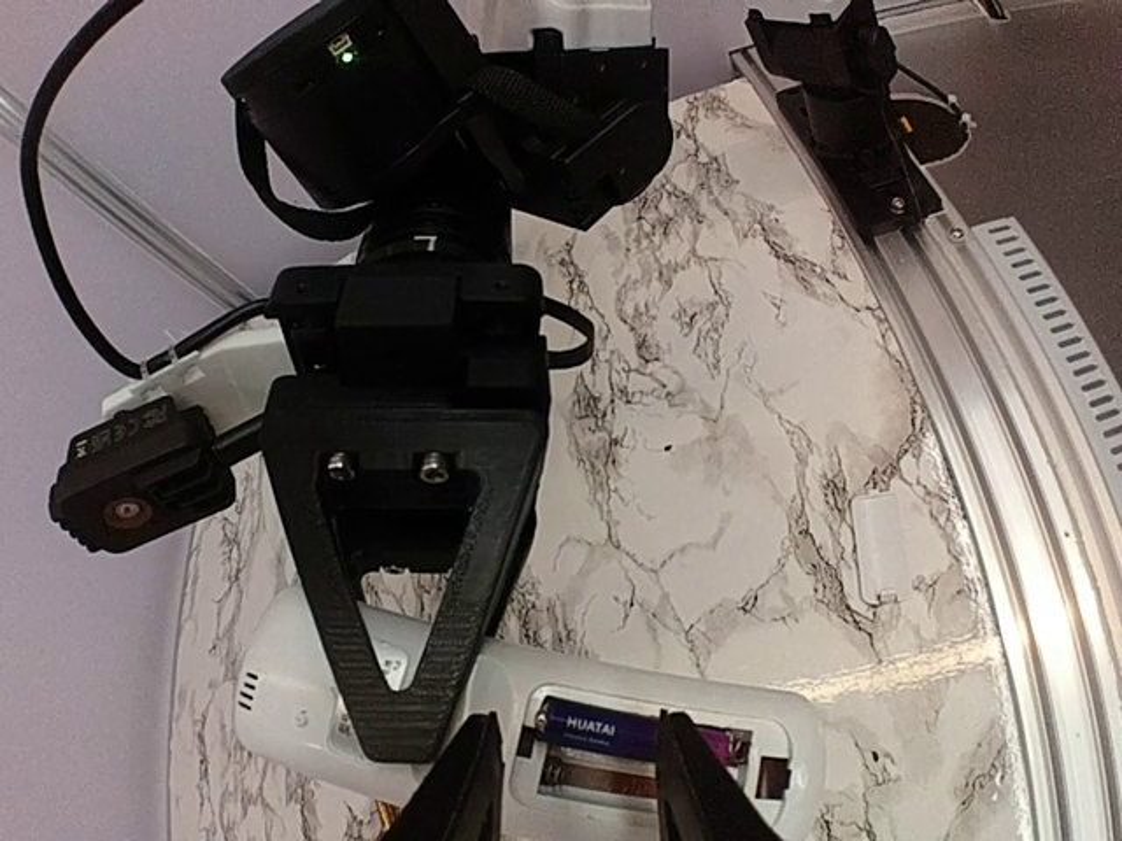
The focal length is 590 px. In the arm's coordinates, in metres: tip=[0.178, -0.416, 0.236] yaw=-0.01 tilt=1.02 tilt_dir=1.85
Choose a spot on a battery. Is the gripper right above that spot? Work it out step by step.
Battery: pixel (589, 727)
Where the gripper would land: (631, 740)
Offset right in the picture ≈ -0.008 m
Offset up in the picture ≈ 0.003 m
Picture right, in the arm's axes = (cos(yaw), sin(yaw)) = (cos(-0.01), sin(-0.01)) = (1.000, -0.010)
Picture up, in the arm's axes = (-sin(yaw), cos(yaw)) = (0.010, 1.000)
Move = offset right × picture right + offset up × picture up = -0.008 × (1.000, -0.010) + 0.003 × (0.010, 1.000) = (-0.008, 0.003) m
Target = tip + move = (0.178, -0.416) + (-0.008, 0.003) = (0.170, -0.413) m
Length of the move = √((-0.008)² + 0.003²) = 0.009 m
Lined up (within 0.02 m)? 0.009 < 0.02, so yes
